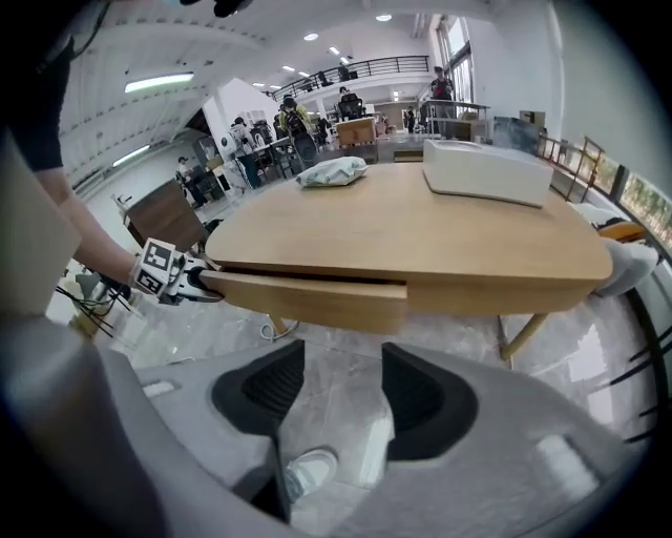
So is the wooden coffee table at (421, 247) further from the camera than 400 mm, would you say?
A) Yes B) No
B)
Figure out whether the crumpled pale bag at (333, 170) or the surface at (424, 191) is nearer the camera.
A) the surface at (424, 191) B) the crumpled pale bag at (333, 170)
A)
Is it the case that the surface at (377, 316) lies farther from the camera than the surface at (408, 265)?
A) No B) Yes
B)
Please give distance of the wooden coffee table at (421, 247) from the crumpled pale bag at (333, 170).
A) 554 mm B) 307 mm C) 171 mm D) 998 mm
B)
